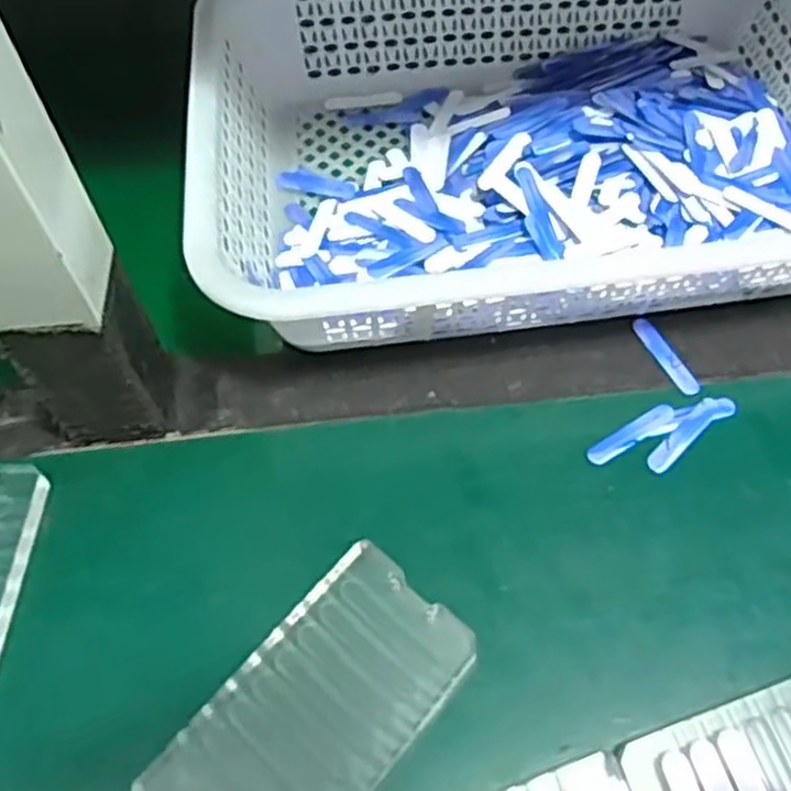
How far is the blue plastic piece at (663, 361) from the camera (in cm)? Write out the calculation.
Edges: (636, 318), (696, 396)
True span ≈ 5.1 cm
Apparent span = √((696 - 636)² + (396 - 318)²) = 98 px
Focal length ≈ 820 px
Depth = focal length × true span / apparent span = 820 × 5.1 / 98 = 42.7 cm
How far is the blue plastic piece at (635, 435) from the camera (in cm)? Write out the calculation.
Edges: (586, 457), (675, 413)
True span ≈ 4.8 cm
Apparent span = √((675 - 586)² + (457 - 413)²) = 99 px
Depth = focal length × true span / apparent span = 820 × 4.8 / 99 = 39.8 cm
